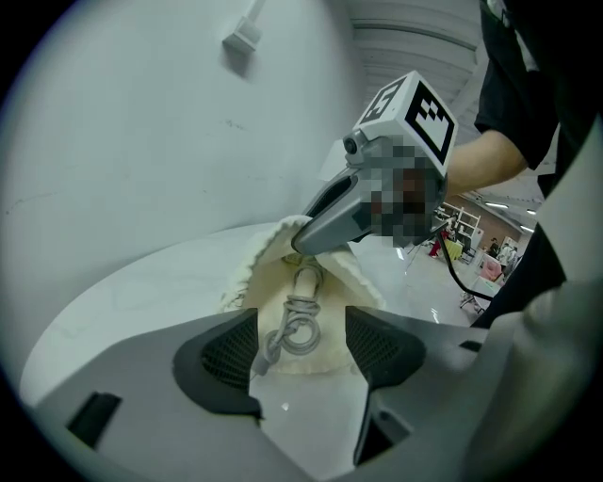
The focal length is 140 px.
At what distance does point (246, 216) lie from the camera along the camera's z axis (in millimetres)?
483

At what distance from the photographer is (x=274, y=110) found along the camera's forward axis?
0.387 m

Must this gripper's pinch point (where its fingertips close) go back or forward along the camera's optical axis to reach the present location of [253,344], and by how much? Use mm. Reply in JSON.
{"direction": "back", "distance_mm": 52}

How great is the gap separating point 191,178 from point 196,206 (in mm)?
73

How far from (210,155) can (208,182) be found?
0.068 metres

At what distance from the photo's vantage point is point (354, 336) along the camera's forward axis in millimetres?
63

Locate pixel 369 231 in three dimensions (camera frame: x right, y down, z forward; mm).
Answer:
(63, -9, 123)

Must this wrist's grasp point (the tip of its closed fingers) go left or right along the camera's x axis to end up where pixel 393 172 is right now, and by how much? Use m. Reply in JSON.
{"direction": "right", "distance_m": 0.073}

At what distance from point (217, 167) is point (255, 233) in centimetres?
21.4

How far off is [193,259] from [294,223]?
0.263 meters

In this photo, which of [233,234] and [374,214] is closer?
[374,214]

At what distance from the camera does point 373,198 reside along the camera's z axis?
111 millimetres

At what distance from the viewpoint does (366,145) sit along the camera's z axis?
125 millimetres

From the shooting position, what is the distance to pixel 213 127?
0.260 m

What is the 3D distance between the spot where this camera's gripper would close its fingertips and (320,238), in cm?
6.0

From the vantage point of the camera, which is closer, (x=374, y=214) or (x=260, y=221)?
(x=374, y=214)

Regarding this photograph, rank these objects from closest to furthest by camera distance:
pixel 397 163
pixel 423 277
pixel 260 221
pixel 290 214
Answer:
1. pixel 397 163
2. pixel 260 221
3. pixel 290 214
4. pixel 423 277

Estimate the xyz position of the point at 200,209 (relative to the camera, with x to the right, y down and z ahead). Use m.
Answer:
(-0.267, -0.084, 0.324)

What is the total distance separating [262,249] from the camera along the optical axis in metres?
0.121

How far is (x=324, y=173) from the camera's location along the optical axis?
1.630 feet

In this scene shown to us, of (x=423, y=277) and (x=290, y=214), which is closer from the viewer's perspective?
(x=290, y=214)

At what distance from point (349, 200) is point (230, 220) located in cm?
41.1

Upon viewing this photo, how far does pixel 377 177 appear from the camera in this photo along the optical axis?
11.4 cm

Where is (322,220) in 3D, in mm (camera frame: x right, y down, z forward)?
(19, -19, 127)

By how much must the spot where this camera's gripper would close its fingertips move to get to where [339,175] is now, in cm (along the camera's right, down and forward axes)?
(3.7, -13.2, 4.7)

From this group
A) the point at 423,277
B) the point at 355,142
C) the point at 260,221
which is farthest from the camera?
the point at 423,277

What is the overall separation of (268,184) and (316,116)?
0.490 meters
